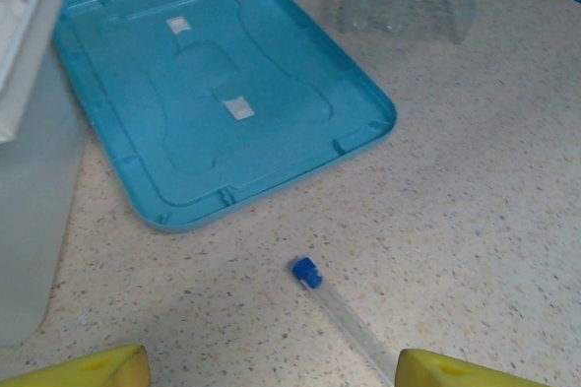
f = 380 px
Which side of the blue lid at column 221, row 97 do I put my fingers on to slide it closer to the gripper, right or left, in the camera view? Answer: left
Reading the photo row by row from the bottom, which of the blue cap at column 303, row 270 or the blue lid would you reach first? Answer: the blue cap
